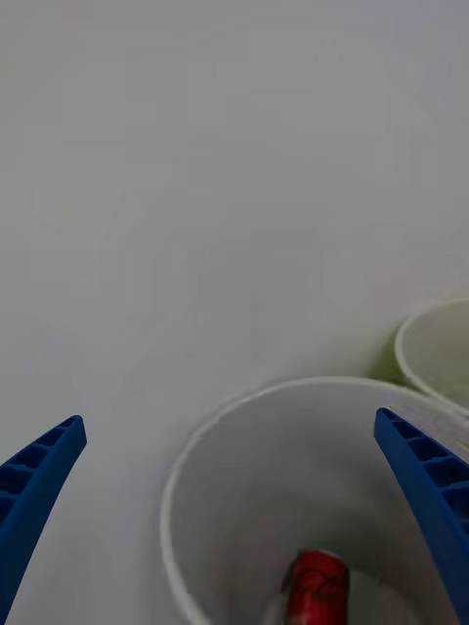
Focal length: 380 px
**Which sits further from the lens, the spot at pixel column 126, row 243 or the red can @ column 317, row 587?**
Farther: the red can @ column 317, row 587

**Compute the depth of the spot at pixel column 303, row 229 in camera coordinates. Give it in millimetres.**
The depth is 298 mm.

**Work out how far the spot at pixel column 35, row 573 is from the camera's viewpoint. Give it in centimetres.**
Maybe 27.3 cm.

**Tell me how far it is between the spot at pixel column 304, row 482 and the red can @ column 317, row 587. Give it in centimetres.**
Close to 8.6 cm.

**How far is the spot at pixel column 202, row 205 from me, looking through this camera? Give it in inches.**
10.2 in.

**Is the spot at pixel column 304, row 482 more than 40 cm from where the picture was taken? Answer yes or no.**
no

